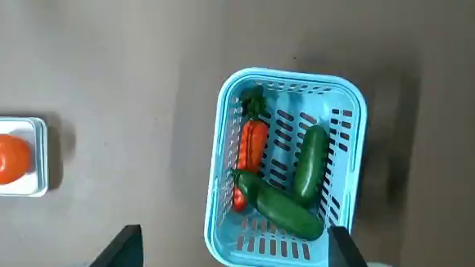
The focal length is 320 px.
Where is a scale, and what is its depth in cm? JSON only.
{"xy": [40, 156], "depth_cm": 57.1}
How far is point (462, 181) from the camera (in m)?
0.566
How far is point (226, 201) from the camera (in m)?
0.511
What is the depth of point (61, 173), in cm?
60.1
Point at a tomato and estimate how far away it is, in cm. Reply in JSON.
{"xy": [9, 158], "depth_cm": 51.5}
